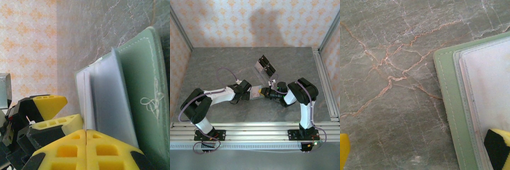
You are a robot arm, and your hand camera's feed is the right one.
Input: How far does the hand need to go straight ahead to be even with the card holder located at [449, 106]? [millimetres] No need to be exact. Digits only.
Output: 16
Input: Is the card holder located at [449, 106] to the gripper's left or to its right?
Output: right
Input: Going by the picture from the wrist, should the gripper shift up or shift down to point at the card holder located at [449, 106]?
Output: up
